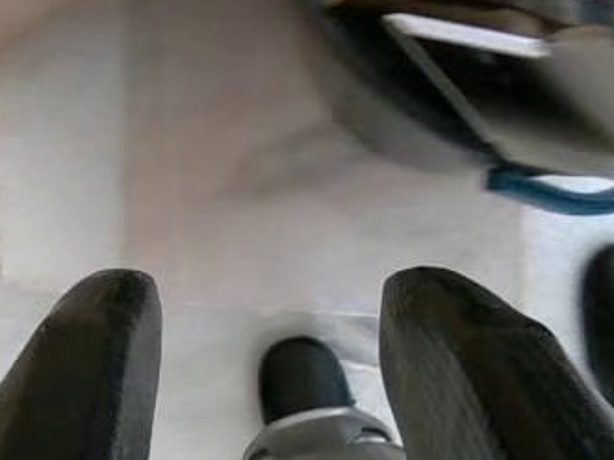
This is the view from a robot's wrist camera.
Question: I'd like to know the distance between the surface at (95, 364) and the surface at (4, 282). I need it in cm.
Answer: Roughly 59.5cm.

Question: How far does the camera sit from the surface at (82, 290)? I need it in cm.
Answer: Roughly 8.5cm.

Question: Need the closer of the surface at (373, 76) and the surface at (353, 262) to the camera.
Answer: The surface at (373, 76).

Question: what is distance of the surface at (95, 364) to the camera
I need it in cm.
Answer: Roughly 6.8cm.

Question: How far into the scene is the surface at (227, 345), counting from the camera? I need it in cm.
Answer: Roughly 61.4cm.

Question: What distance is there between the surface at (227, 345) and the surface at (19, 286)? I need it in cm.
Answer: Roughly 18.3cm.

